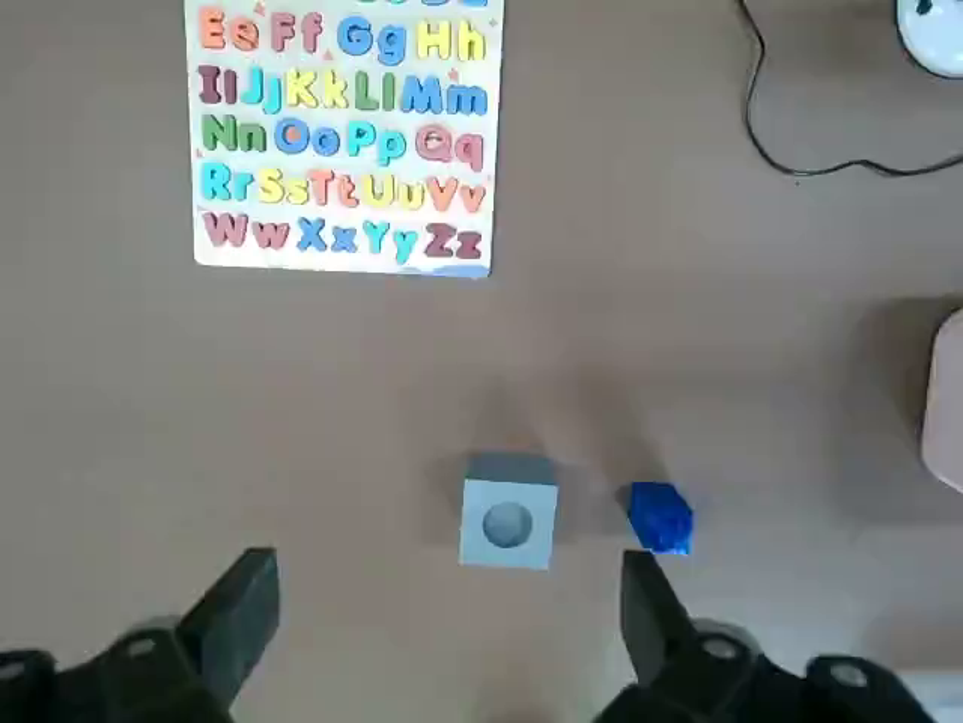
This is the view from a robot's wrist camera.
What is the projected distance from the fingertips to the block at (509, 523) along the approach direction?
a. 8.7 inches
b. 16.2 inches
b
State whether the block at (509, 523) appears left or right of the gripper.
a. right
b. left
a
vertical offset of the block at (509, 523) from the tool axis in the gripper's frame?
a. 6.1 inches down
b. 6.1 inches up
a
